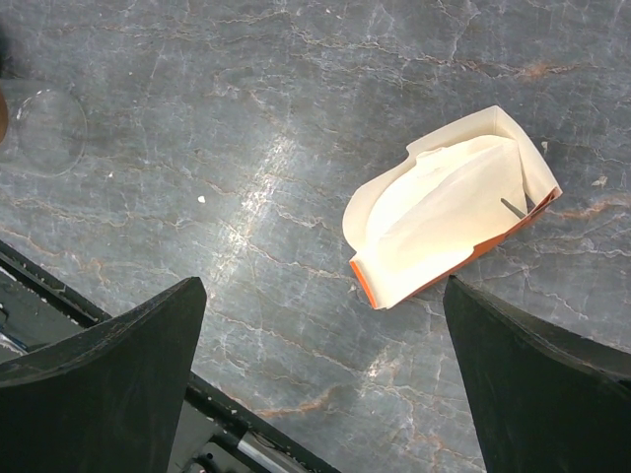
Which is closest to the camera between pixel x=618, y=95 and pixel x=35, y=31?
Answer:
pixel x=618, y=95
Which is closest to the camera between pixel x=467, y=310 and pixel x=293, y=268?
Answer:
pixel x=467, y=310
What's the depth of pixel x=30, y=57 in this frame in mm?
Answer:
425
Does pixel x=224, y=268 sit beyond the 160 millimetres mark from the camera? True or false?
Answer:
true
What distance separates pixel x=160, y=130 from the camera in mm?
Answer:
395
